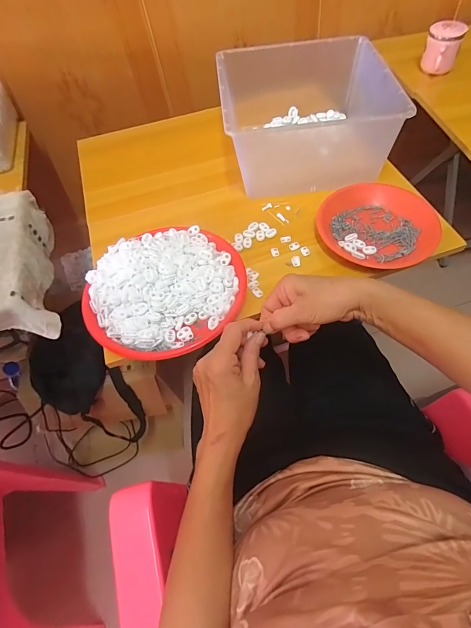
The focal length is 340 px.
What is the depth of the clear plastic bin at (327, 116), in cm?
65.5
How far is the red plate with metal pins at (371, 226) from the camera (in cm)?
58.2
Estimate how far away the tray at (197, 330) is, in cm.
53.1
